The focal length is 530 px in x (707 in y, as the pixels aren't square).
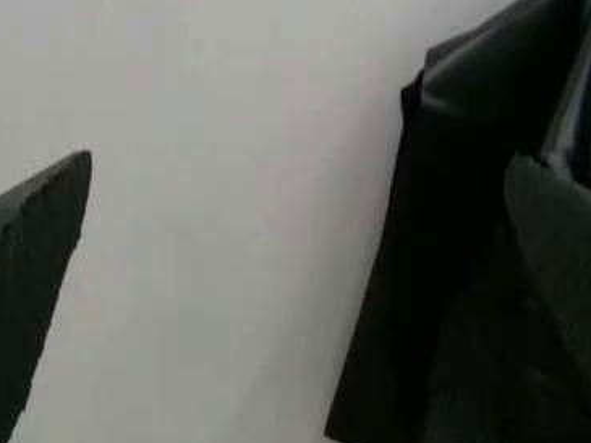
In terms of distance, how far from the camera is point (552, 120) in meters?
0.415

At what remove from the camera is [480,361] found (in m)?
0.445

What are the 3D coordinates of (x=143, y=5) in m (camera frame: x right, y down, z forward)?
(-0.119, -0.127, 0.396)

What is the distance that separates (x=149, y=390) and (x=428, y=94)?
31.6cm

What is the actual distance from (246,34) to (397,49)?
0.128 metres

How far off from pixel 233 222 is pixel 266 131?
67mm

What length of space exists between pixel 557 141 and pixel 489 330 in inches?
4.83

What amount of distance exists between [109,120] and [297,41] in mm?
161

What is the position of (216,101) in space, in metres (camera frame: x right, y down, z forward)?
(-0.065, -0.075, 0.427)

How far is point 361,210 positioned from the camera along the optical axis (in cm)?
47.9

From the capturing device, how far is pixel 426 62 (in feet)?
1.343

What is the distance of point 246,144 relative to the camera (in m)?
0.443

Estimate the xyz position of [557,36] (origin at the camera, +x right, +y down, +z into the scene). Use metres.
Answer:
(0.203, -0.108, 0.414)

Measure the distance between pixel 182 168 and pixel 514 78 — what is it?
0.269 metres

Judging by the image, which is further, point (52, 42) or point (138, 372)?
point (138, 372)

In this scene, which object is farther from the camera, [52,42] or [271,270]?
[271,270]

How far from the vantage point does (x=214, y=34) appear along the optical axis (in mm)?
412

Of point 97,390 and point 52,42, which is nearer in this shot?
point 52,42

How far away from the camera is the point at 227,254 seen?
46.6 centimetres

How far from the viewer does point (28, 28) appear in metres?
0.385

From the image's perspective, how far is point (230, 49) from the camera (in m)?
0.418
